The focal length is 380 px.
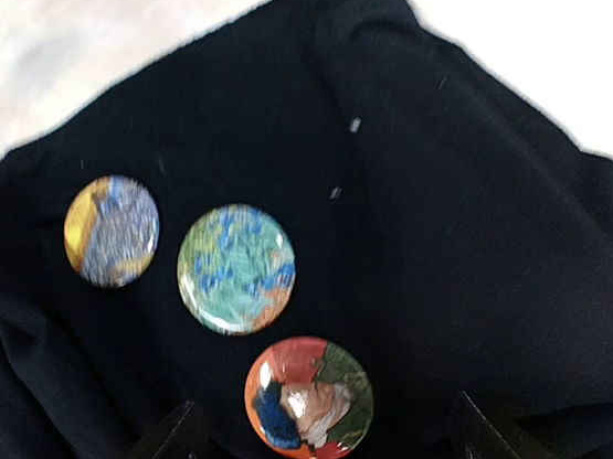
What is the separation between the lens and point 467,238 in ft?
0.400

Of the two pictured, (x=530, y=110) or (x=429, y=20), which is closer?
(x=530, y=110)

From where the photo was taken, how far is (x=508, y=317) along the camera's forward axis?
114mm

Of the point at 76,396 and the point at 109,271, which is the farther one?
the point at 109,271

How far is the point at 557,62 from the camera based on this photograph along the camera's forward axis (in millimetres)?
143

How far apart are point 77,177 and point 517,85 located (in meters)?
0.202

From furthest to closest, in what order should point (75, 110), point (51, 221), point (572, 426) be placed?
1. point (75, 110)
2. point (51, 221)
3. point (572, 426)

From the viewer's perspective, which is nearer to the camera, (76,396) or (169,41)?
(76,396)

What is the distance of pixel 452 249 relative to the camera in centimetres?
12.2

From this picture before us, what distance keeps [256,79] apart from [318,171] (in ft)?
0.157

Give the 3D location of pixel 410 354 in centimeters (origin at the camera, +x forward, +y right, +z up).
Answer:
(11.7, 3.4, -4.2)

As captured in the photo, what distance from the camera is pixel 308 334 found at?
12.4 centimetres

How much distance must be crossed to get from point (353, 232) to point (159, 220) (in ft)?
0.244

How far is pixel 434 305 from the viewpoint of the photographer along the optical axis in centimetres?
11.9

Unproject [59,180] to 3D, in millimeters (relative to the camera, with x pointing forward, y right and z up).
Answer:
(147, -114, 22)

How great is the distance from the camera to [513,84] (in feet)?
0.470

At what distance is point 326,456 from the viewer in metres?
0.104

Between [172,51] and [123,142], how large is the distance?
0.051 meters

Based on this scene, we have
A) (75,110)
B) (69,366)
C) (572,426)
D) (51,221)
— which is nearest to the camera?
(572,426)

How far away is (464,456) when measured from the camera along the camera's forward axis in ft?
0.250

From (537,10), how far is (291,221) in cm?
17.2

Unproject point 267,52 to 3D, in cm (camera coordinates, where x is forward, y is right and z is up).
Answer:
(14.9, -1.7, 7.6)

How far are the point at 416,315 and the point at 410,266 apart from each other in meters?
0.016
